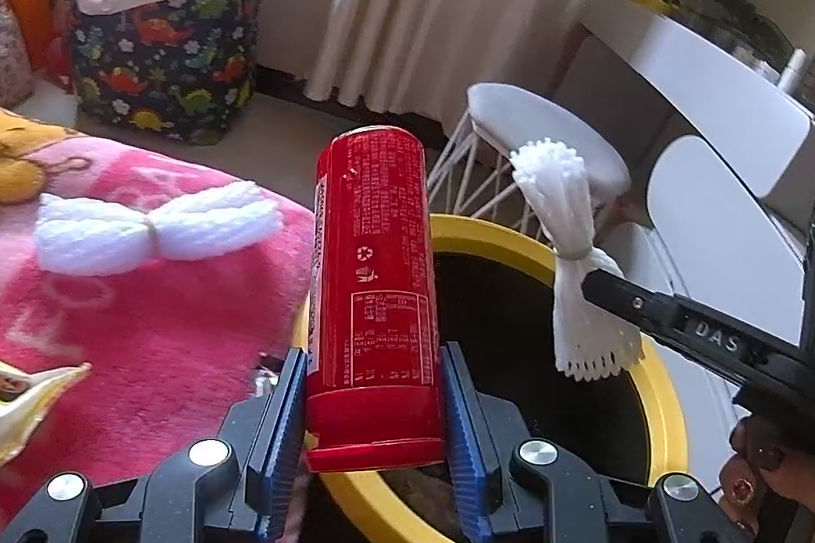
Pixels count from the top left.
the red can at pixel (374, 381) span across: 3cm
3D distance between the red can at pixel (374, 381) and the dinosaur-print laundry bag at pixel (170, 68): 112cm
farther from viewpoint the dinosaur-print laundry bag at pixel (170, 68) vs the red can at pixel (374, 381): the dinosaur-print laundry bag
